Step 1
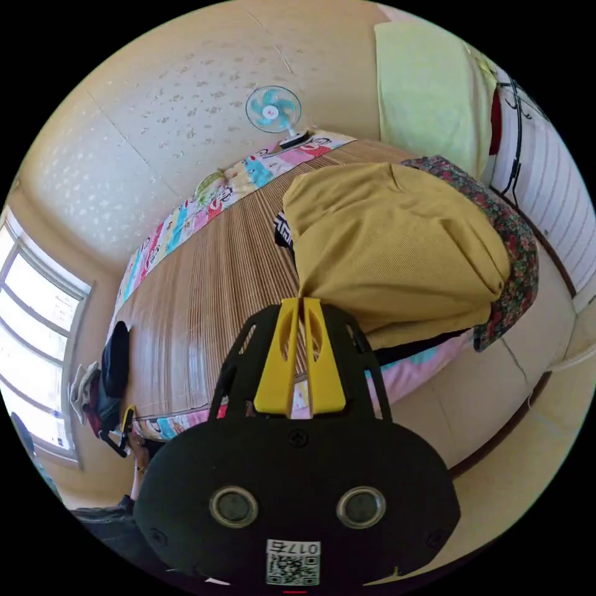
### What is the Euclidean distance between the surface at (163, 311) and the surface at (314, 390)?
~72.3 cm

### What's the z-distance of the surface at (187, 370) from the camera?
~38.6 cm

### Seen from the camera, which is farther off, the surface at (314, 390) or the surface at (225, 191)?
the surface at (225, 191)

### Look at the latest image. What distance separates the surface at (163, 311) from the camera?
~55.6 cm

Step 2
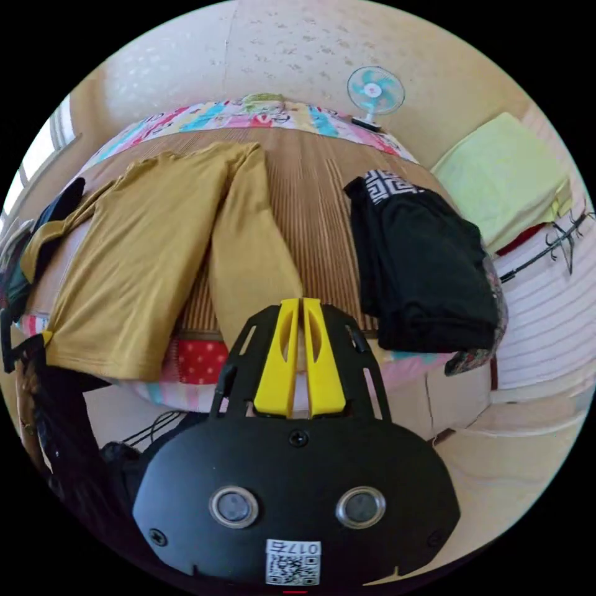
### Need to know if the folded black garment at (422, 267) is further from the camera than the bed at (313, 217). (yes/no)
no

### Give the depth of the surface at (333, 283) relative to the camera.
~28.0 cm

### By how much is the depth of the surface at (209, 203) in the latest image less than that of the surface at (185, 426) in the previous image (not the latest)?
4.7 cm

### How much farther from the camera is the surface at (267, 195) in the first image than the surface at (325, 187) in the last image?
24.9 cm

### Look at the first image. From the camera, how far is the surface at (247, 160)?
~100.7 cm

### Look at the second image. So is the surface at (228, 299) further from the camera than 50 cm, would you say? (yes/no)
no

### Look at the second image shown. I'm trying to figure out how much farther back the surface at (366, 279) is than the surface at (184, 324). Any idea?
~8.1 cm

